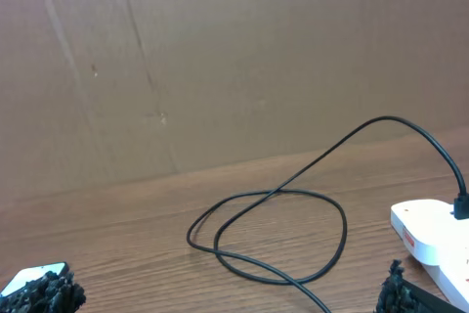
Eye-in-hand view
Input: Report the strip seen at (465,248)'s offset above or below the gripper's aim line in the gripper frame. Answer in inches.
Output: Move 3.9in down.
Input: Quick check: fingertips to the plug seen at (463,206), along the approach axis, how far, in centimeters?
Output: 16.9cm or so.
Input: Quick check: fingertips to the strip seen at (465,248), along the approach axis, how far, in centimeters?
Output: 14.9cm or so.
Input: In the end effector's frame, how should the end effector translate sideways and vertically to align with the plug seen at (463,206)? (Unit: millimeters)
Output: It's 206mm to the right and 69mm down in the gripper's frame.
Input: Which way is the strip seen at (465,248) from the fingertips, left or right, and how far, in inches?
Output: That's 8.0in to the right.
